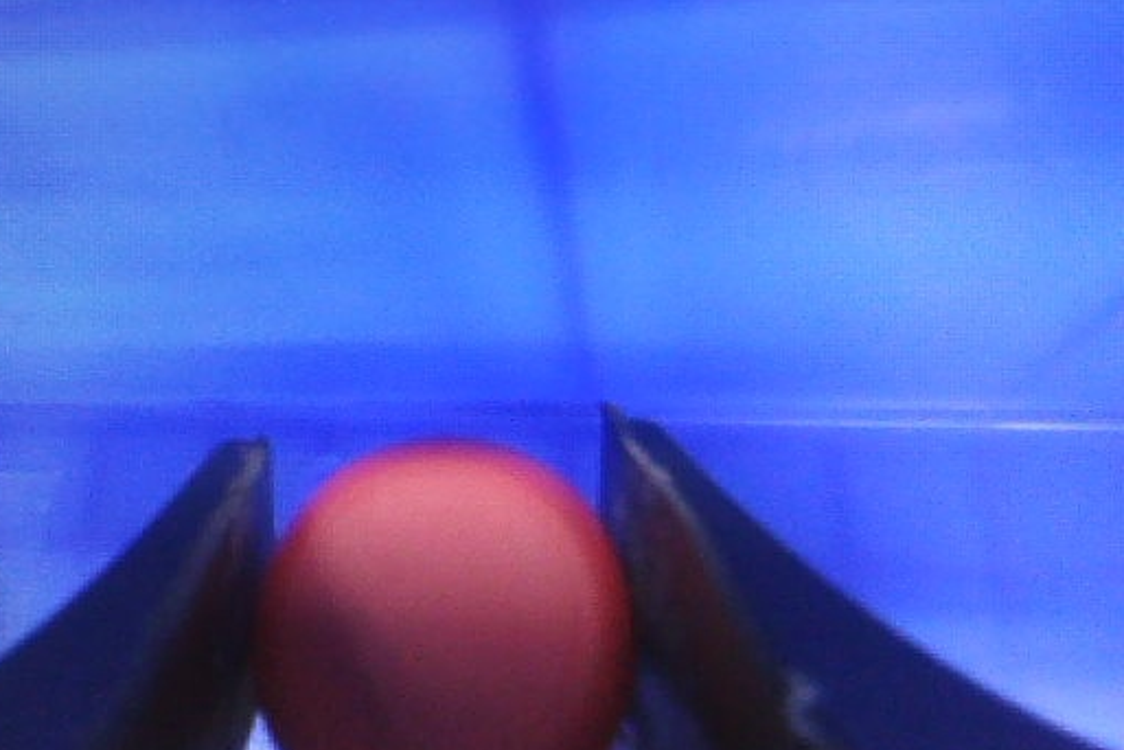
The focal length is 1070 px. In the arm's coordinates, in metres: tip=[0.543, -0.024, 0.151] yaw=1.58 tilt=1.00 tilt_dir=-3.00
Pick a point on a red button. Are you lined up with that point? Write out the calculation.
Red button: at (448, 604)
Where the gripper would land if lowered straight down: (437, 511)
Error right in the picture ≈ 0.004 m
Error up in the picture ≈ -0.014 m
Picture right, in the arm's axes = (cos(yaw), sin(yaw)) = (cos(1.58), sin(1.58)) = (-0.009, 1.000)
Picture up, in the arm's axes = (-sin(yaw), cos(yaw)) = (-1.000, -0.009)
Move = error right · picture right + error up · picture up = 0.004 · (-0.009, 1.000) + (-0.014) · (-1.000, -0.009) = (0.014, 0.004) m
Target = tip + move = (0.543, -0.024) + (0.014, 0.004) = (0.557, -0.020) m
Distance to move = √(0.014² + 0.004²) = 0.015 m
Lined up (within 0.02 m)? 0.015 < 0.02, so yes
